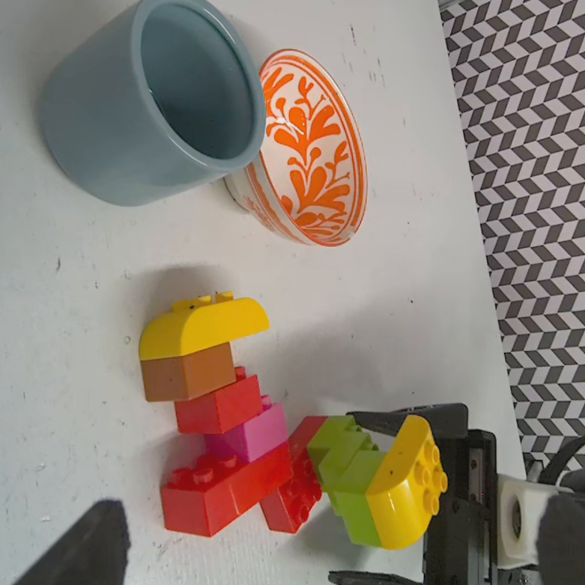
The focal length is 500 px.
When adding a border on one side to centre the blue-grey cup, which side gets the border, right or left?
Left
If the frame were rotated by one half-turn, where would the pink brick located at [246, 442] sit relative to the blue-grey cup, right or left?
Left
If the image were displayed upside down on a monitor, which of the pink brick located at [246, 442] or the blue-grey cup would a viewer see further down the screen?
The blue-grey cup
